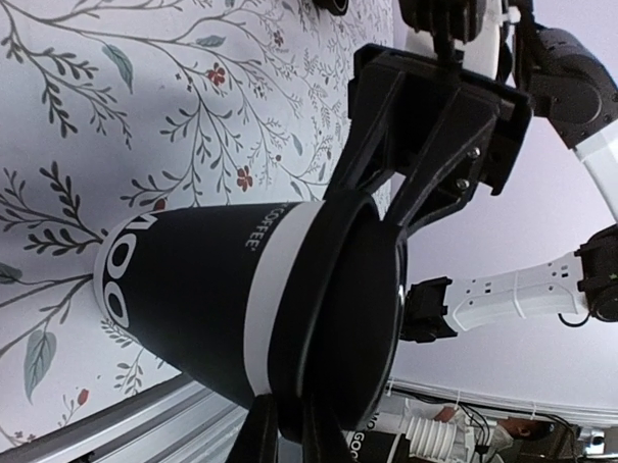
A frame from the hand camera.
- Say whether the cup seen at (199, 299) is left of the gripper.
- yes
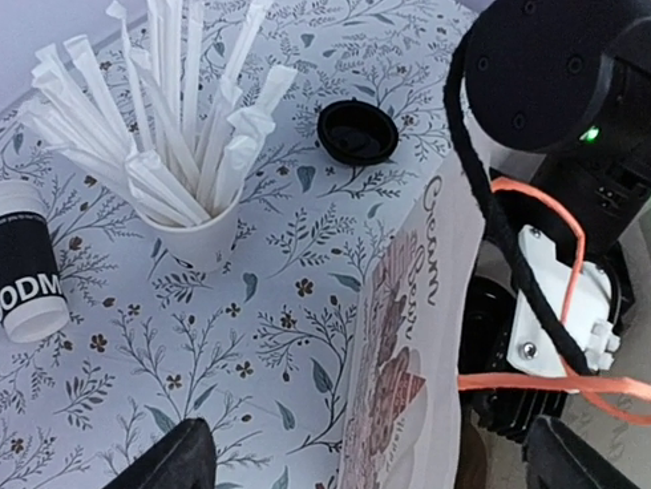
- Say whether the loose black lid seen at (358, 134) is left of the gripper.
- yes
